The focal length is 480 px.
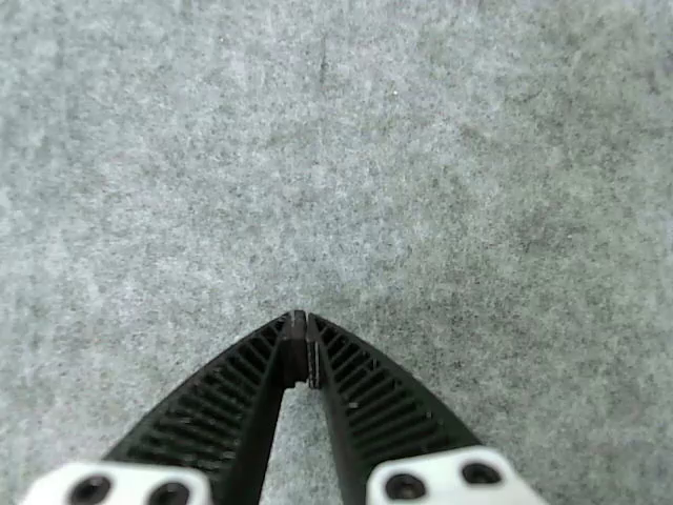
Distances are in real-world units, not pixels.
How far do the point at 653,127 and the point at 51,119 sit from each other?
176 millimetres

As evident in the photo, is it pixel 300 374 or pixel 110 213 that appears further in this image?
pixel 110 213

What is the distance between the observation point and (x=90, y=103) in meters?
0.145

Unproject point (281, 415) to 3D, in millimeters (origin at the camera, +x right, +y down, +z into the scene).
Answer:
(-12, 47, 133)

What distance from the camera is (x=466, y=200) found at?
0.445 feet

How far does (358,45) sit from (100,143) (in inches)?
3.22

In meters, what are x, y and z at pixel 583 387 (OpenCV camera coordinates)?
(0.069, 0.038, 0.129)

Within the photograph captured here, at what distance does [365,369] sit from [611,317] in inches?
2.98

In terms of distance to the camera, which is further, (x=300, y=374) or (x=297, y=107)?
(x=297, y=107)

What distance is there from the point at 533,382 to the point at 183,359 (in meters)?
0.097

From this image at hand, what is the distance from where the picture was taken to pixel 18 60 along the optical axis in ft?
0.488

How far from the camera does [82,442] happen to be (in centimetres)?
13.6

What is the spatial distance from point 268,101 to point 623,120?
101 mm

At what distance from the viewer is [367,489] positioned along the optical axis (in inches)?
2.72

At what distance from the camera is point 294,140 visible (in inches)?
5.46

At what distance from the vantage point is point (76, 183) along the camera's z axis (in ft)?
0.471

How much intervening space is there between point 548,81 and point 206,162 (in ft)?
0.332

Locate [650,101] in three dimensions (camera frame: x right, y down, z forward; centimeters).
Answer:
(9.2, -4.1, 13.5)

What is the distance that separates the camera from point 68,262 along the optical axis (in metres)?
0.142

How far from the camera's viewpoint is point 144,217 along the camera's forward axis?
0.463ft

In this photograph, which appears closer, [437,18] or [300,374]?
[300,374]
